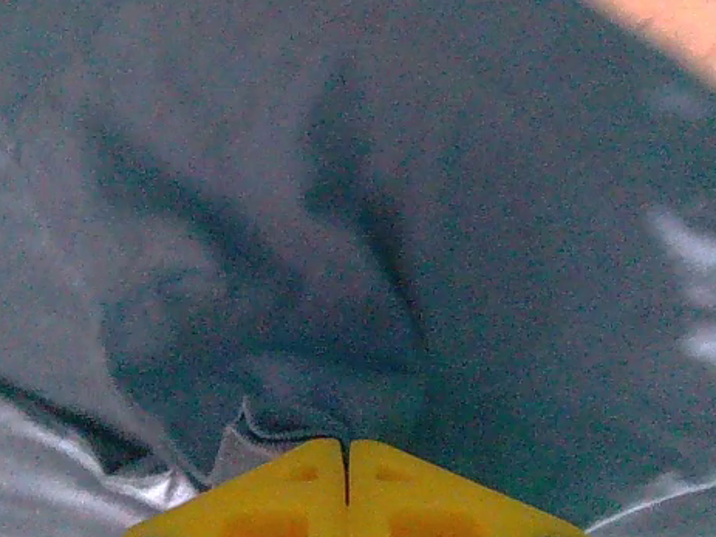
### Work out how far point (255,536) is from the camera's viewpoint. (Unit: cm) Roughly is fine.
~7 cm

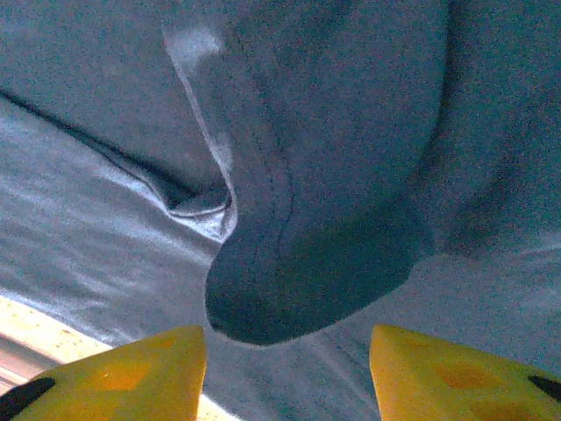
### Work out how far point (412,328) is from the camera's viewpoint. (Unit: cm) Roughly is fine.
~14 cm

